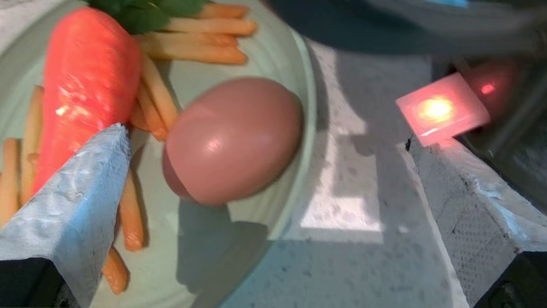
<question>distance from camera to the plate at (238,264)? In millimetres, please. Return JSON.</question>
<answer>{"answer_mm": 145}</answer>
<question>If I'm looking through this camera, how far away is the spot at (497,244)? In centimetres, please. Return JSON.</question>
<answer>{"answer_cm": 8.5}</answer>
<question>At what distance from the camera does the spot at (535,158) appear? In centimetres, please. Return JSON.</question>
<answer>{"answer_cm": 11.2}</answer>
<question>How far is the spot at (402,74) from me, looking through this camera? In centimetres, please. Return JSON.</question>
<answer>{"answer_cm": 17.3}</answer>
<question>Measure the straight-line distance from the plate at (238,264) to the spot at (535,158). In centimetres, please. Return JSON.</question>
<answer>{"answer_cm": 10.3}</answer>
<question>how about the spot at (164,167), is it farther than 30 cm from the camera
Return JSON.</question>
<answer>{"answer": false}</answer>
